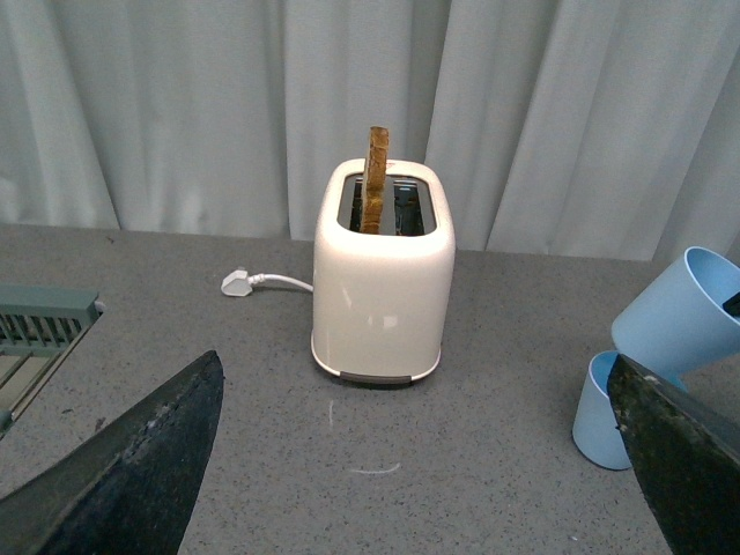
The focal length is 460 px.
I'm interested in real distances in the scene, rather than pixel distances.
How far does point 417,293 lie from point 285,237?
37.8 centimetres

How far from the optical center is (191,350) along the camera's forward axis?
0.50 m

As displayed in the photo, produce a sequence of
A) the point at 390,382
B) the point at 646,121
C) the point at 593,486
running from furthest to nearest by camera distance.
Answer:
1. the point at 646,121
2. the point at 390,382
3. the point at 593,486

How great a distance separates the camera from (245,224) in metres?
0.71

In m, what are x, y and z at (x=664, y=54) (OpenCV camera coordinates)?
(0.356, -0.277, 0.552)

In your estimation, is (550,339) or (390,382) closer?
(390,382)

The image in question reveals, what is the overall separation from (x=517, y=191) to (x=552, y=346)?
0.23 m

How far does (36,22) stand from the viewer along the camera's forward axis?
55.0 centimetres

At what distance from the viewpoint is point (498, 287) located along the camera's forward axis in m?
0.64

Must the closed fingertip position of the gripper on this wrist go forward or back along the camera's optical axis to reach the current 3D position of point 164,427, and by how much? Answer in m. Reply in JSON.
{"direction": "back", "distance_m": 0.027}

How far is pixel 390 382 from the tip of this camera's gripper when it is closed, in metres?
0.36

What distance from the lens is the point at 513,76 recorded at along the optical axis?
0.57m

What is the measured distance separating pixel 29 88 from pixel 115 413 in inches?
18.01

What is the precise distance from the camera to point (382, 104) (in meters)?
0.59

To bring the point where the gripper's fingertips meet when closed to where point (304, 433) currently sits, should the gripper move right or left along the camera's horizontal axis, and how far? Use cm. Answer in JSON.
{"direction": "left", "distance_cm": 6.8}

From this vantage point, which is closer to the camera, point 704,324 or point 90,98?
point 704,324

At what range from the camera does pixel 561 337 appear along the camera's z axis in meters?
0.56

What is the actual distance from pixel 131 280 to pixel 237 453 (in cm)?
33.4

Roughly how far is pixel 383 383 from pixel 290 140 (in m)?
0.36

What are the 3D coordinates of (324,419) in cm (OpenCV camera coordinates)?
(-4.2, 12.6, 43.3)

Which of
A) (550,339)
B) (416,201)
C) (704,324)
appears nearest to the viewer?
(704,324)

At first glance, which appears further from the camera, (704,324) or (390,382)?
(390,382)

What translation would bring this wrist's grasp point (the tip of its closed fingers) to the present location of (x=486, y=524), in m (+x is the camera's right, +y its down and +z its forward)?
(0.082, 0.165, 0.255)

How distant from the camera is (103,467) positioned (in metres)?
0.07

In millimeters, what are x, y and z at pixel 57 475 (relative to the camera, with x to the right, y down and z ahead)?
(-44, 27, 64)

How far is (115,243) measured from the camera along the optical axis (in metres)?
0.69

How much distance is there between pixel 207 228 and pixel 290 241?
132 millimetres
